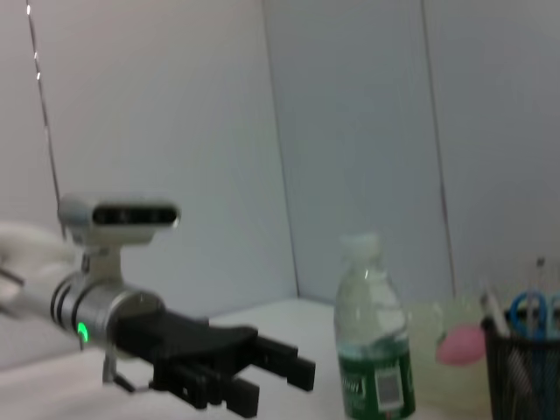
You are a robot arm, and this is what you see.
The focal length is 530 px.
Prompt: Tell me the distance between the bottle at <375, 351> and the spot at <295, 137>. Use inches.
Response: 24.1 in

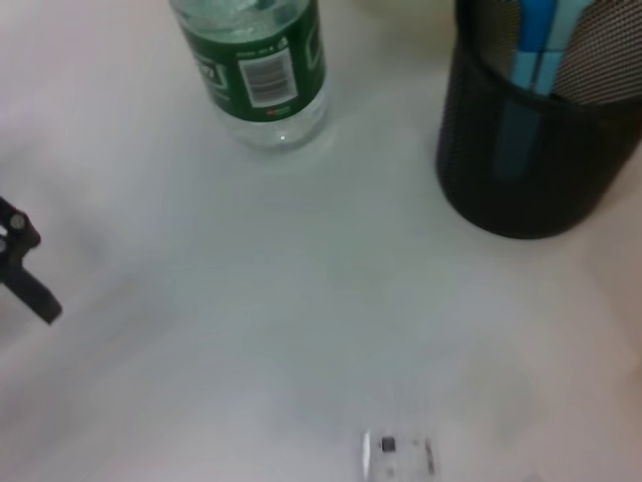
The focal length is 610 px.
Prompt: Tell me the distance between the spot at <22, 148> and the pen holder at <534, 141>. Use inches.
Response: 10.2 in

